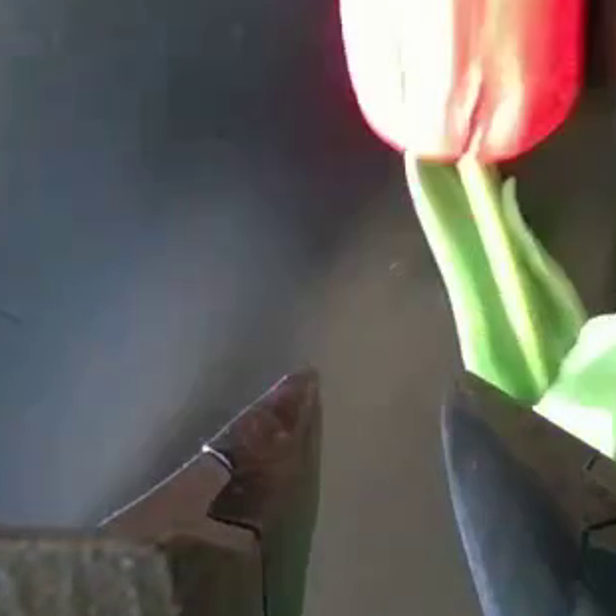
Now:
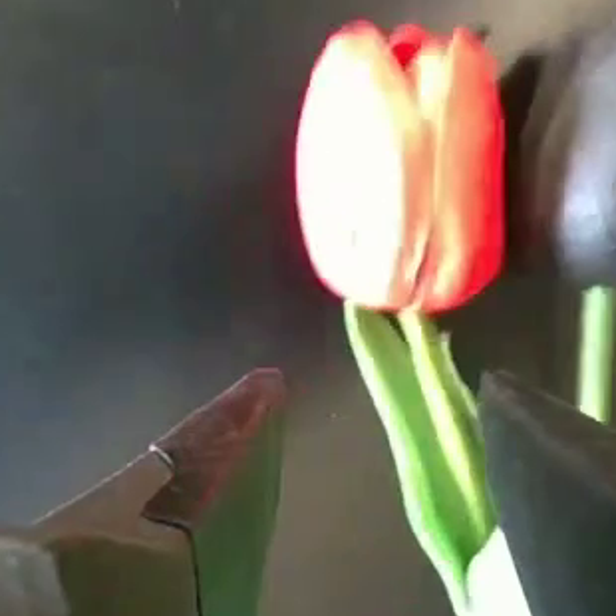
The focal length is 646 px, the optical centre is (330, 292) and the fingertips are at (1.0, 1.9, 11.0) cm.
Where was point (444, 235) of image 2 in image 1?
[501, 74]
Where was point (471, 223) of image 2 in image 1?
[534, 59]
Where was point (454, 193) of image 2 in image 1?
[514, 22]
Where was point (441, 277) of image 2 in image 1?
[498, 124]
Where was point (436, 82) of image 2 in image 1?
out of view
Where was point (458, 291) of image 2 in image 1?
[518, 138]
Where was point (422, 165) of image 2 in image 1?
out of view
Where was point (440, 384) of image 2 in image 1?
[504, 237]
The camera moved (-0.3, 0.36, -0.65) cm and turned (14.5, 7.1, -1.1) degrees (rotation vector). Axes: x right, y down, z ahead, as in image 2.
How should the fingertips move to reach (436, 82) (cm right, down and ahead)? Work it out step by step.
Match in image 1: out of view, so can't triangulate
Estimated depth ≈ 9.7 cm
Right of the camera = (x − centre x) × depth / focal length = (436 − 330) × 9.7 / 646 = 1.6 cm
Down from the camera = (y − centre y) × depth / focal length = (82 − 292) × 9.7 / 646 = -3.2 cm
From the fingertips = (right, down, depth) − fingertips = (1.6, -3.2, 9.7) − (1.0, 1.9, 11.0) = (0.6, -5.1, -1.3) cm
Would the fingertips close on that exact spot? no
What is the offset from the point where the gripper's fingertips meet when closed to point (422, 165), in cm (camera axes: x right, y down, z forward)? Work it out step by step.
Match in image 1: out of view, so can't triangulate
Estimated depth ≈ 9.6 cm
Right of the camera = (x − centre x) × depth / focal length = (422 − 330) × 9.6 / 646 = 1.4 cm
Down from the camera = (y − centre y) × depth / focal length = (165 − 292) × 9.6 / 646 = -1.9 cm
From the fingertips = (right, down, depth) − fingertips = (1.4, -1.9, 9.6) − (1.0, 1.9, 11.0) = (0.4, -3.8, -1.4) cm
Would the fingertips close on that exact spot? no
